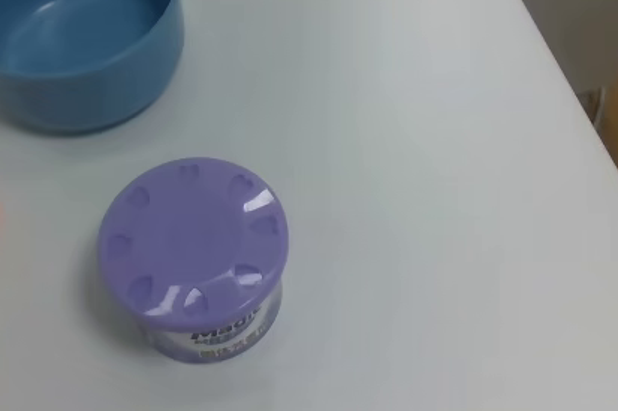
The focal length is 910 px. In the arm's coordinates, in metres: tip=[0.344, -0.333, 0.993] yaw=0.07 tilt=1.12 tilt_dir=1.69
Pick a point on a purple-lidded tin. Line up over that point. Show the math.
Purple-lidded tin: at (198, 254)
Spot straight below the gripper: below the picture
Gap right in the picture ≈ -0.033 m
Gap up in the picture ≈ 0.145 m
Picture right, in the arm's axes = (cos(yaw), sin(yaw)) = (cos(0.07), sin(0.07)) = (0.998, 0.070)
Picture up, in the arm's axes = (-sin(yaw), cos(yaw)) = (-0.070, 0.998)
Move = gap right * picture right + gap up * picture up = -0.033 * (0.998, 0.070) + 0.145 * (-0.070, 0.998) = (-0.043, 0.142) m
Goal = tip + move = (0.344, -0.333) + (-0.043, 0.142) = (0.301, -0.191) m
Distance to move = sqrt((-0.043)^2 + 0.142^2) = 0.148 m
Lined up before the move (within 0.02 m)? 0.148 >= 0.02, so no
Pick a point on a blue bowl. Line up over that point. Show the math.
Blue bowl: at (66, 14)
Spot straight below the gripper: below the picture
Gap right in the picture ≈ -0.110 m
Gap up in the picture ≈ 0.327 m
Picture right, in the arm's axes = (cos(yaw), sin(yaw)) = (cos(0.07), sin(0.07)) = (0.998, 0.070)
Picture up, in the arm's axes = (-sin(yaw), cos(yaw)) = (-0.070, 0.998)
Move = gap right * picture right + gap up * picture up = -0.110 * (0.998, 0.070) + 0.327 * (-0.070, 0.998) = (-0.133, 0.319) m
Goal = tip + move = (0.344, -0.333) + (-0.133, 0.319) = (0.211, -0.014) m
Distance to move = sqrt((-0.133)^2 + 0.319^2) = 0.346 m
Lined up before the move (within 0.02 m)? 0.346 >= 0.02, so no
